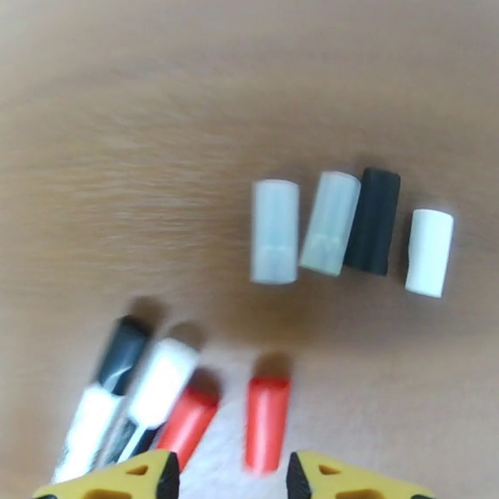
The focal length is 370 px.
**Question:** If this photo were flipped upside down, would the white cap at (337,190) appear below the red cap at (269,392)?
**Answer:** yes

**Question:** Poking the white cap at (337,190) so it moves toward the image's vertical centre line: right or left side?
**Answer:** right

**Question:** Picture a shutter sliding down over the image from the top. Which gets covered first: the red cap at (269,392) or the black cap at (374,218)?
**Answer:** the black cap

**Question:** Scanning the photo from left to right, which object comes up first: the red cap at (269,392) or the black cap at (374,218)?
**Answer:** the red cap

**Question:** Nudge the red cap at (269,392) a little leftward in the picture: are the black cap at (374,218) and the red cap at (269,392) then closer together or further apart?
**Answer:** further apart

